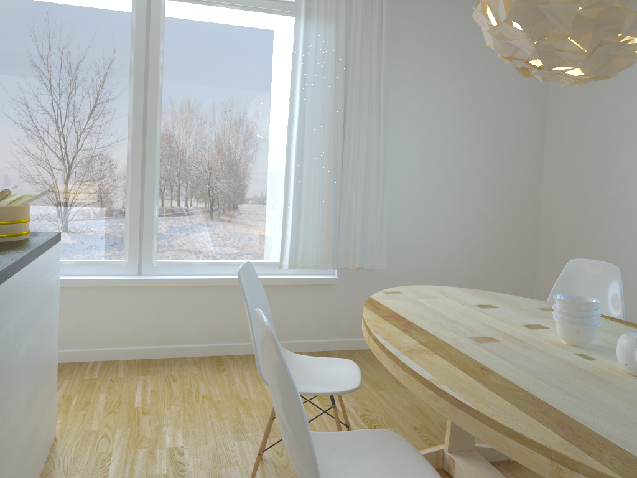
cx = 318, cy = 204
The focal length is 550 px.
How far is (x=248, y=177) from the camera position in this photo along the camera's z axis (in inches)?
152

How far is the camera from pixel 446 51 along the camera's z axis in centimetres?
413

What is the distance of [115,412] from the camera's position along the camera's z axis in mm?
2831

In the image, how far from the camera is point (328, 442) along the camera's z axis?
1.65 metres

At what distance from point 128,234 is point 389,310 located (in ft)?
6.89

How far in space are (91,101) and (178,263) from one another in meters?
1.20

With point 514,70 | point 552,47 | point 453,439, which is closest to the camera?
point 552,47

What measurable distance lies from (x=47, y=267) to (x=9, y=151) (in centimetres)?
158

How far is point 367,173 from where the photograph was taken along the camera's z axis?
13.0 ft

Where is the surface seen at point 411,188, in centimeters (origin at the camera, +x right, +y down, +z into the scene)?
(70, -12, 412)

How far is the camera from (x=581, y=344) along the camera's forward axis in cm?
185

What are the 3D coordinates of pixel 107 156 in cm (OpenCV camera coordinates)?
(-138, -31, 360)

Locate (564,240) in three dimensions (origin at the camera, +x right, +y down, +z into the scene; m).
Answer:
(1.86, 0.28, 4.17)

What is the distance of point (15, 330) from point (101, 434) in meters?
1.10

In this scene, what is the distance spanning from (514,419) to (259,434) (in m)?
1.70

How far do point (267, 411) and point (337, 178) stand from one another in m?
1.62

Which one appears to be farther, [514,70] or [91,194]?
[514,70]

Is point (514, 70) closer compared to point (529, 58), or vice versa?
point (529, 58)

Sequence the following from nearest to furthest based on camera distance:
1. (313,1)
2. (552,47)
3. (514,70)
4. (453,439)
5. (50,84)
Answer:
(552,47)
(453,439)
(50,84)
(313,1)
(514,70)

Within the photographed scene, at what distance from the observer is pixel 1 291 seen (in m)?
1.56

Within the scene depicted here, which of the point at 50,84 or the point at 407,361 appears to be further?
the point at 50,84

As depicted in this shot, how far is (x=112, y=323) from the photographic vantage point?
11.8 ft

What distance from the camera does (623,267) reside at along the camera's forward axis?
12.0 feet
